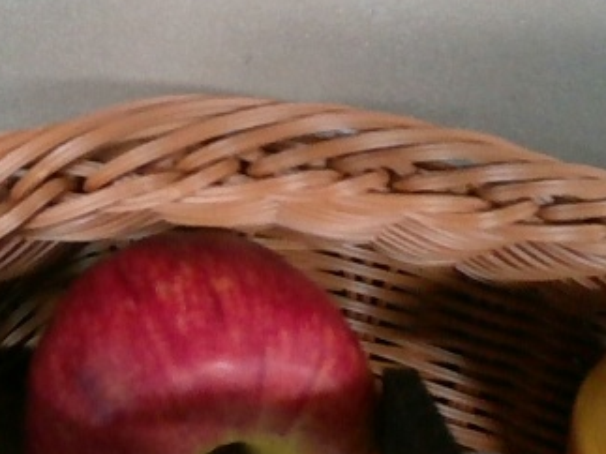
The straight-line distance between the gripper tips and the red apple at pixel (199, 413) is 4.4 centimetres.
